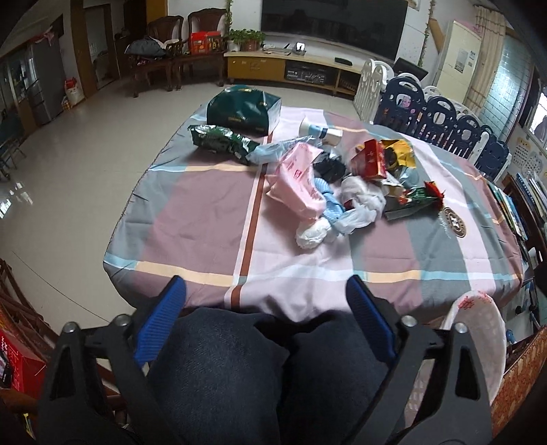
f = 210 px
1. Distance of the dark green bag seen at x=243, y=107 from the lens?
41.0 cm.
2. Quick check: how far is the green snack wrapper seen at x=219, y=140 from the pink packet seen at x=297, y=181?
18.4 cm.
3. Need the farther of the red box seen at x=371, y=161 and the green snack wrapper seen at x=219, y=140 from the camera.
The green snack wrapper.
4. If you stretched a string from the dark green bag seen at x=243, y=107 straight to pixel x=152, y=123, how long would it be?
154.9 cm.
